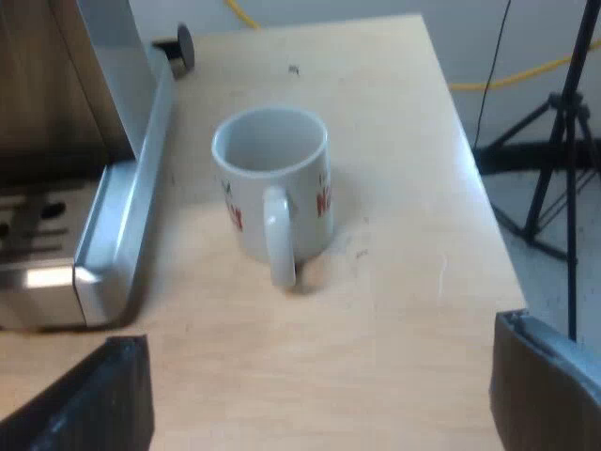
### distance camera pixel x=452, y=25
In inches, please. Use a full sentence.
The camera is separated from pixel x=452, y=25 by 46.2 inches.

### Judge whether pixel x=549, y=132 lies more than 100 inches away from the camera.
no

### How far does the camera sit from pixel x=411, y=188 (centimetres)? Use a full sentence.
From the viewpoint of this photo, pixel x=411, y=188 is 49.1 centimetres away.

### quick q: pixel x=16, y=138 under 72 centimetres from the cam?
yes

